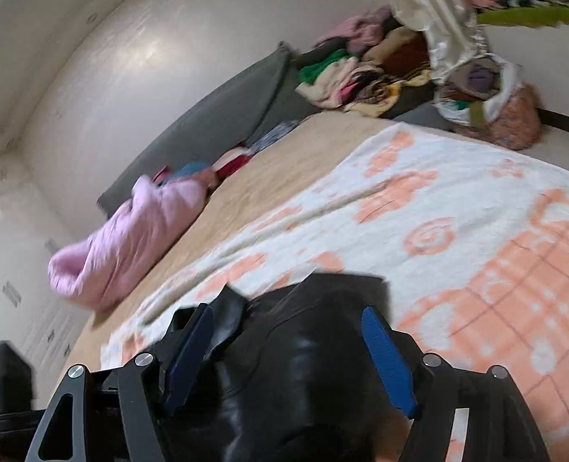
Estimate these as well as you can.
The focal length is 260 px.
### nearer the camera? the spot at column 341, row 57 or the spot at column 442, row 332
The spot at column 442, row 332

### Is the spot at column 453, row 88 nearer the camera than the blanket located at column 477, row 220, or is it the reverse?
The blanket located at column 477, row 220

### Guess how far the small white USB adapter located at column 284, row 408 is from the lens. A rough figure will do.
The camera can't see the small white USB adapter from here.

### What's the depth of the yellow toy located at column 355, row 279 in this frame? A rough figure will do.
I don't see any yellow toy in this image.

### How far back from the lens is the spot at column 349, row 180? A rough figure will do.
50 cm

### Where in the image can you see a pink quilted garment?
column 132, row 241

